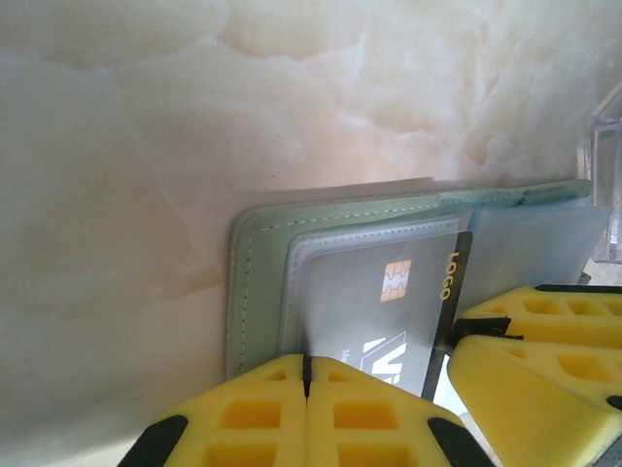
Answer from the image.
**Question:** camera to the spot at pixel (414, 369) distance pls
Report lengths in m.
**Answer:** 0.121

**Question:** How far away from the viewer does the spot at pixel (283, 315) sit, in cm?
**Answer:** 8.6

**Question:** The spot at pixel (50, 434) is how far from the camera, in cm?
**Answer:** 7.0

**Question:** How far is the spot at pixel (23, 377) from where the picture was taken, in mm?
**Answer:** 63

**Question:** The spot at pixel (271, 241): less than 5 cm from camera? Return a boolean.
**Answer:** False

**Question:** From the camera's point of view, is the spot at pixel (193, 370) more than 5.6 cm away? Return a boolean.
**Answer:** True

